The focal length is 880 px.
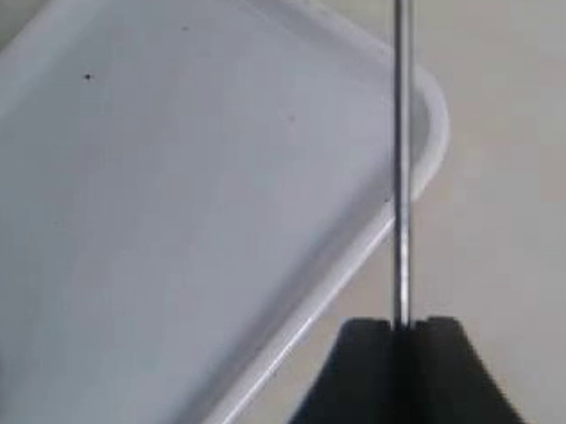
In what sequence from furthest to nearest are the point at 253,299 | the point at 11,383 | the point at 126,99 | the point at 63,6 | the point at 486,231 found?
the point at 63,6 > the point at 126,99 > the point at 11,383 > the point at 253,299 > the point at 486,231

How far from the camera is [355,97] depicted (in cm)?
30.7

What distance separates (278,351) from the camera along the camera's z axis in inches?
10.94

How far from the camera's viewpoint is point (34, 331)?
331 mm

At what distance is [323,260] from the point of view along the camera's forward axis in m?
0.289

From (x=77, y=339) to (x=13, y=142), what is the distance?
96mm

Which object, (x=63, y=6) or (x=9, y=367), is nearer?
(x=9, y=367)

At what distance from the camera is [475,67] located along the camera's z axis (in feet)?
0.960

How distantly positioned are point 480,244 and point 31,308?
166mm

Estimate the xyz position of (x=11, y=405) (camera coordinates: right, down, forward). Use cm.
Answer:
(-9.1, 6.5, 32.3)

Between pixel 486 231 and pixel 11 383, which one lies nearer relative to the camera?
pixel 486 231

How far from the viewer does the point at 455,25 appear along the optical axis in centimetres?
30.2

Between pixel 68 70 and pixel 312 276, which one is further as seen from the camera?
pixel 68 70

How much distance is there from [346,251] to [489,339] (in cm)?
5.3

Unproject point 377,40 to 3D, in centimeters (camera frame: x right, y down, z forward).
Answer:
(3.3, -6.0, 30.5)

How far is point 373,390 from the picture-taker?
3.76 inches

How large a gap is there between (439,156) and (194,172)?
9.5 centimetres

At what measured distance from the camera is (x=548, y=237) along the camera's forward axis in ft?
0.852

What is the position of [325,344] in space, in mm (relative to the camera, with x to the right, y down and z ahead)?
(13, 41, 281)

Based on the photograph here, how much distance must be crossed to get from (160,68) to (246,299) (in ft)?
0.355

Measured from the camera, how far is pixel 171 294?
0.311m

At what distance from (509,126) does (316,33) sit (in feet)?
0.275

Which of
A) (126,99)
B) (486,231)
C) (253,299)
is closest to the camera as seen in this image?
(486,231)
